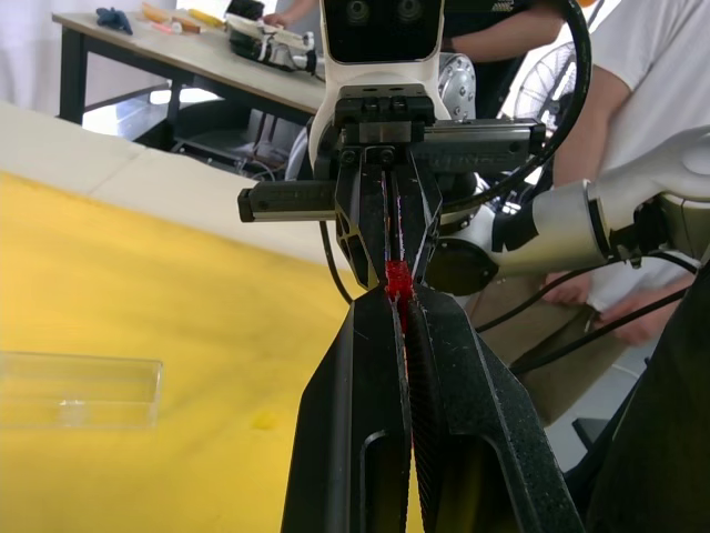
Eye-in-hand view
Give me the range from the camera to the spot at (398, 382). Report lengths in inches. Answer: 2.5 in
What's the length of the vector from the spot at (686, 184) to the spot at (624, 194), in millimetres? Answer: 36 mm
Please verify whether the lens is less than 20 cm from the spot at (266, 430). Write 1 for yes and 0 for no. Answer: 0
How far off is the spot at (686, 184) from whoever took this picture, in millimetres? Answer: 258 mm
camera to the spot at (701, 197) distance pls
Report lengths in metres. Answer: 0.252 m
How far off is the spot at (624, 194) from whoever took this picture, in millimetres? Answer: 289 mm
